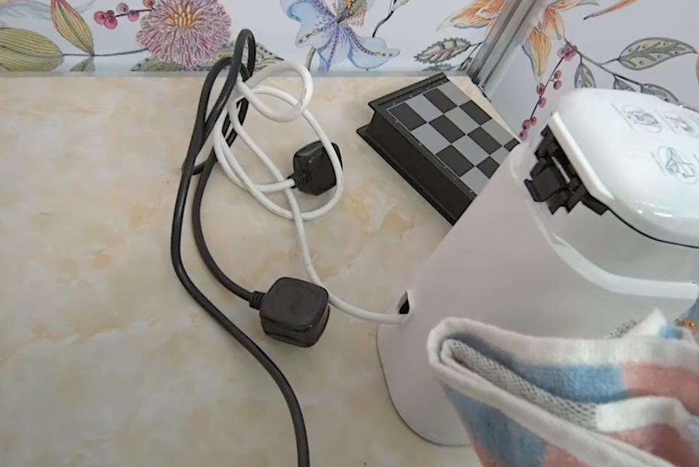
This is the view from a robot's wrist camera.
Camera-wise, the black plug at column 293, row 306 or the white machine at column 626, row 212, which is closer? white machine
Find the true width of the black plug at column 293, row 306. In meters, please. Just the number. 0.049
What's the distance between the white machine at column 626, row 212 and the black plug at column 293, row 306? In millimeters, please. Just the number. 216
